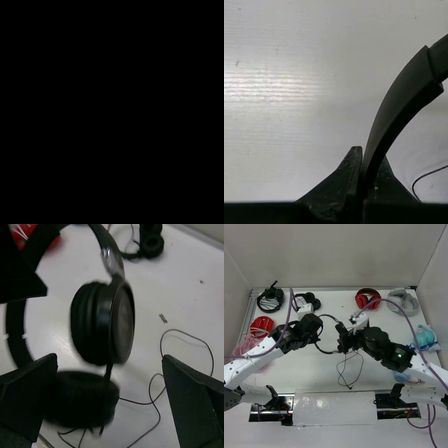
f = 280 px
the headband near column 438, row 65 distance to camera = 7.6 cm
depth of point column 227, row 169 = 37.4 cm
far object point column 385, row 190 vs point column 291, row 128 = Point column 291, row 128
point column 344, row 44 camera range = 37.7 cm
point column 337, row 205 depth value = 7.8 cm
the headband near column 438, row 65 ↔ point column 344, row 44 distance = 31.1 cm
point column 278, row 29 depth (from camera) = 37.3 cm
sensor-to-point column 263, row 21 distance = 37.1 cm
